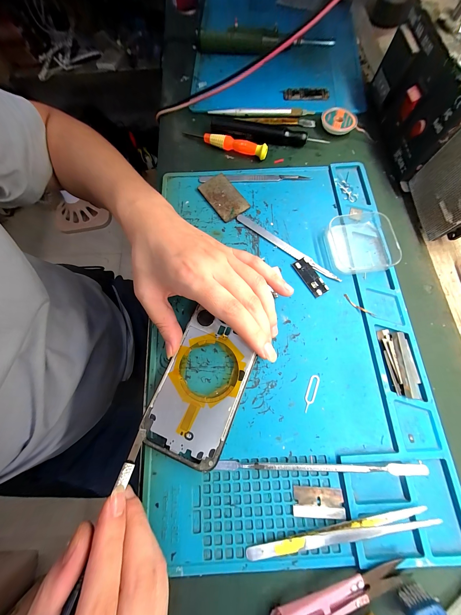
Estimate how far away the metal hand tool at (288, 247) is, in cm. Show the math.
Opposite edges: (237, 216), (340, 282)
Physical size across the line of sight ≈ 13.3 cm
Apparent size = √((340 − 237)² + (282 − 216)²) = 122 px
Focal length ≈ 200 px
Depth = focal length × physical size ÷ apparent size = 200 × 13.3 ÷ 122 = 21.8 cm
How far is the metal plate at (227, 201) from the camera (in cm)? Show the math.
Opposite edges: (208, 178), (239, 215)
Physical size across the line of sight ≈ 5.7 cm
Apparent size = √((239 − 208)² + (215 − 178)²) = 48 px
Depth = focal length × physical size ÷ apparent size = 200 × 5.7 ÷ 48 = 23.8 cm
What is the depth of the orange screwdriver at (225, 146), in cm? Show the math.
Opposite edges: (184, 133), (267, 153)
Physical size across the line of sight ≈ 11.1 cm
Apparent size = √((267 − 184)² + (153 − 133)²) = 85 px
Depth = focal length × physical size ÷ apparent size = 200 × 11.1 ÷ 85 = 26.1 cm
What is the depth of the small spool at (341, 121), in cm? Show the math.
Opposite edges: (321, 121), (357, 121)
Physical size across the line of sight ≈ 4.8 cm
Apparent size = 357 − 321 = 36 px
Depth = focal length × physical size ÷ apparent size = 200 × 4.8 ÷ 36 = 26.7 cm
